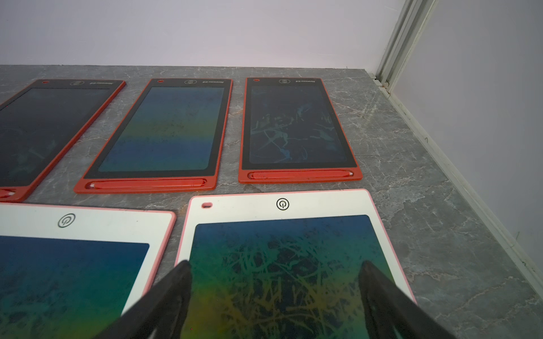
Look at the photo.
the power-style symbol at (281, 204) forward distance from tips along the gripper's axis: 3.8 in
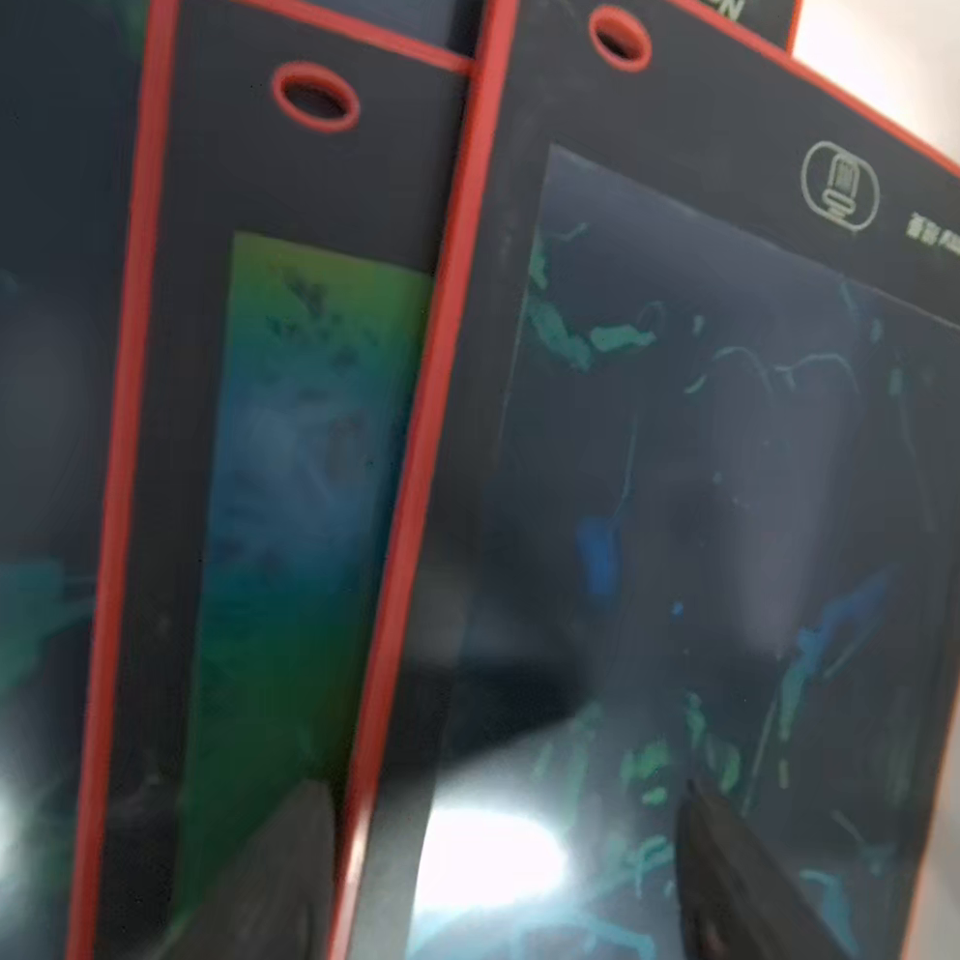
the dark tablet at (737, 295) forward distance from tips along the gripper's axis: 2.1 in
